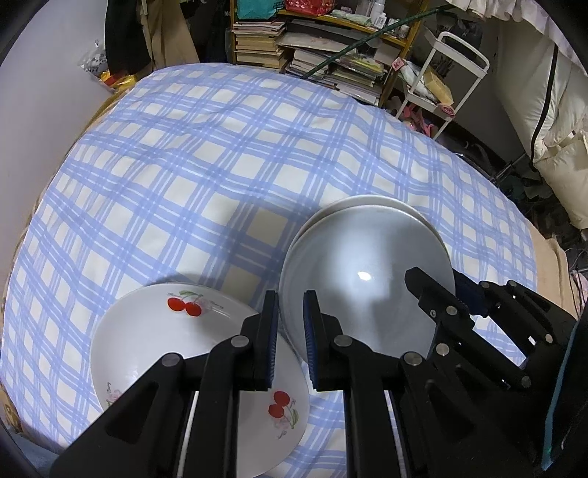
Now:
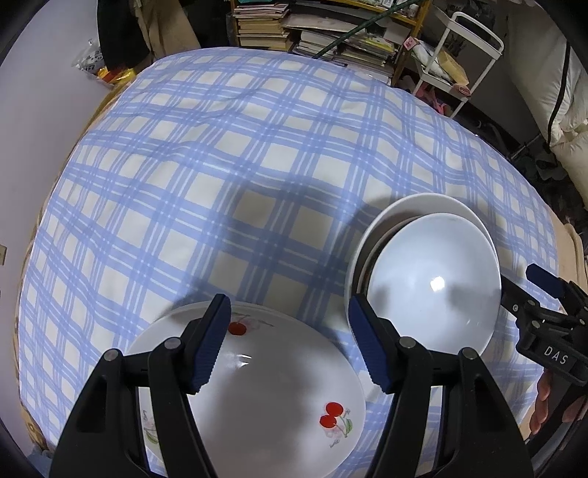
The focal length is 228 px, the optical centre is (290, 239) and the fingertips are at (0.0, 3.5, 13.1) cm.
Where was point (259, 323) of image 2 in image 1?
[211, 304]
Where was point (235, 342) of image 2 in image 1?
[191, 321]
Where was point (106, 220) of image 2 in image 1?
[95, 212]
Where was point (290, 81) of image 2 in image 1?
[268, 98]
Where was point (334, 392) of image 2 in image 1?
[281, 380]
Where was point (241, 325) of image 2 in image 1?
[197, 305]
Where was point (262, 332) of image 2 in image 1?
[214, 314]
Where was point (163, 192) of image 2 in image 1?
[146, 191]
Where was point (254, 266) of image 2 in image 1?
[215, 257]
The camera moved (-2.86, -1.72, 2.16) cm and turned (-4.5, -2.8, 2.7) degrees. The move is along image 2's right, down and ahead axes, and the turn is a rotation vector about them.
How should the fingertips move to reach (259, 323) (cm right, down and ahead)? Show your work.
Same point in image 1: (211, 304)
Lens distortion: small
With the camera's turn undone = (211, 304) rotated by (4.5, 2.8, -2.7) degrees = (227, 287)
Shift in y = 287 - 323 = -36 px
Pixels from centre = 287 - 239 = 48 px
Depth = (focal length · move down - pixels from centre · move ahead) / shift = (228 · (-1.72) - 48 · 2.16) / (-36) = (-392.16 - 103.68) / (-36) = -495.84 / (-36) = 13.8 cm
Right of the camera ≈ -2.0 cm
Down from the camera ≈ 5.4 cm
Offset = (right, down, depth) - fingertips = (-2.0, 5.4, 13.8) - (0.0, 3.5, 13.1) = (-2.0, 1.9, 0.7) cm
Between the fingers? no
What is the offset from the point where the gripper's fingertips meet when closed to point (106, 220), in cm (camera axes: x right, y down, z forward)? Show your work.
Same point in image 1: (95, 212)
Lens distortion: too large to triangulate
Depth ≈ 17.5 cm
Right of the camera ≈ -18.9 cm
Down from the camera ≈ -1.9 cm
Offset = (right, down, depth) - fingertips = (-18.9, -1.9, 17.5) - (0.0, 3.5, 13.1) = (-18.9, -5.4, 4.4) cm
Between the fingers? no
